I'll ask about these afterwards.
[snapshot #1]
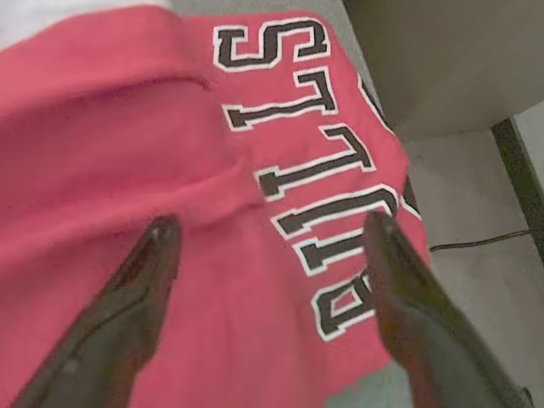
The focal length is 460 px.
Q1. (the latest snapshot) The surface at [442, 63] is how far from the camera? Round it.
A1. It's 53 centimeters away.

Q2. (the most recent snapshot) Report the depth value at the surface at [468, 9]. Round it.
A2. Estimated at 48 centimeters.

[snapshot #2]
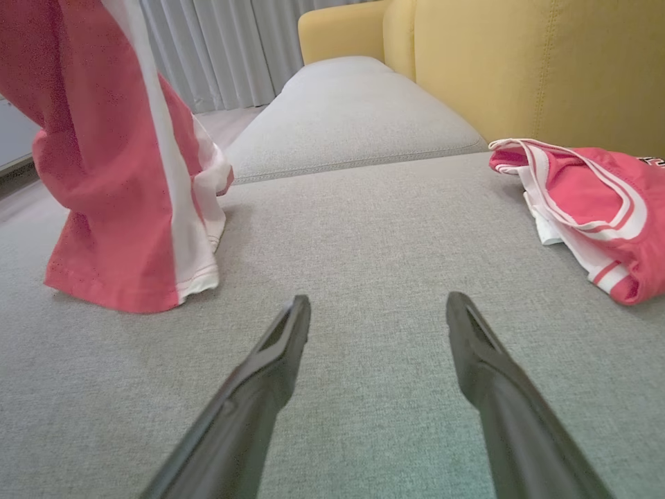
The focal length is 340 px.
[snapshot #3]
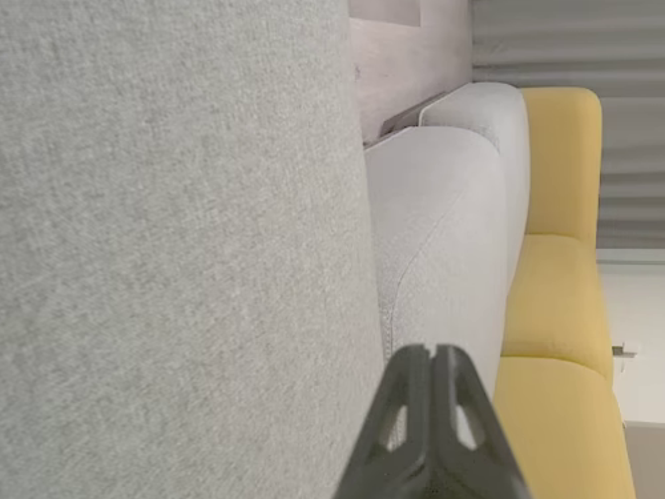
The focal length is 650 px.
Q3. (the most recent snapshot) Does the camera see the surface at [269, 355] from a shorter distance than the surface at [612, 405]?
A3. yes

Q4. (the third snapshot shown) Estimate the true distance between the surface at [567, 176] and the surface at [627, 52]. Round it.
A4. Around 108 centimeters.

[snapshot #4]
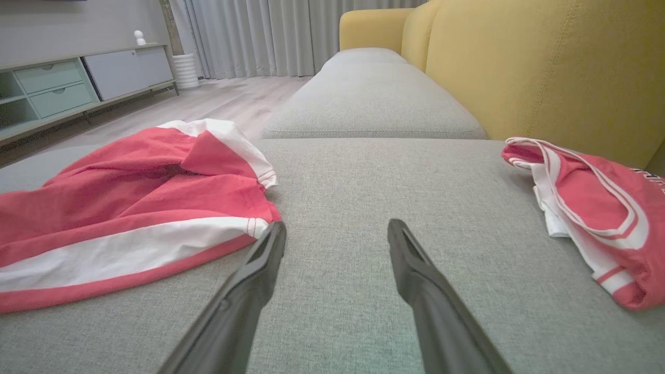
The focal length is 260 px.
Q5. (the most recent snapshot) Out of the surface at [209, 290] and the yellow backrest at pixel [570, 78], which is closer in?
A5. The surface at [209, 290], it seems.

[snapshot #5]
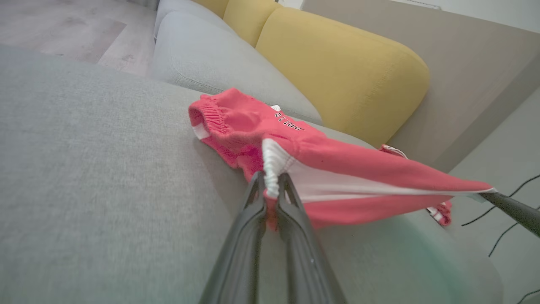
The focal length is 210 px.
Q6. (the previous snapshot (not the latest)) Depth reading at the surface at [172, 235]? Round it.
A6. The camera is 20 centimeters from the surface at [172, 235].

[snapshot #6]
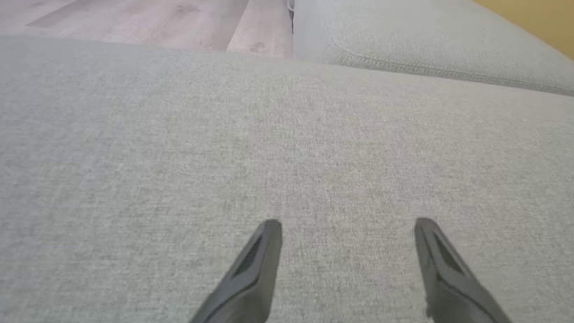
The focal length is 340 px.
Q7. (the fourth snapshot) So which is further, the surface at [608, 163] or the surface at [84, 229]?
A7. It's the surface at [608, 163].

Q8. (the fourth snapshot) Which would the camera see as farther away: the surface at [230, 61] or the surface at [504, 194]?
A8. Farther: the surface at [230, 61]

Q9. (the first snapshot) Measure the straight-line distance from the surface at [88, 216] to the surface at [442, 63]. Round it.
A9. I'd say 50 centimeters.

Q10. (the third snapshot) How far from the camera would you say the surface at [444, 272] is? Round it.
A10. Somewhere near 80 centimeters.

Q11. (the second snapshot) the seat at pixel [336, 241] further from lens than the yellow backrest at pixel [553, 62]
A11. no

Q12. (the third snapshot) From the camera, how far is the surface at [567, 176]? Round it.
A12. Roughly 274 centimeters from the viewpoint.

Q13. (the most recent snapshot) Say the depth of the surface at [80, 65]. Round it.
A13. The camera is 27 centimeters from the surface at [80, 65].

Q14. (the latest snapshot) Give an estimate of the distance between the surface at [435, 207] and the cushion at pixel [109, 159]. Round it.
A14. ~16 centimeters

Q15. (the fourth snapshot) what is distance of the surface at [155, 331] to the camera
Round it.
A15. The depth is 16 centimeters.

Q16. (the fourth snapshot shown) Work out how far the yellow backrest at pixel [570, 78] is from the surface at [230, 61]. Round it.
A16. 389 centimeters

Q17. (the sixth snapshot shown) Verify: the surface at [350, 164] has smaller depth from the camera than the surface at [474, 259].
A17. no

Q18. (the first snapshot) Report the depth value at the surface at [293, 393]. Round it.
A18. 16 centimeters, roughly.

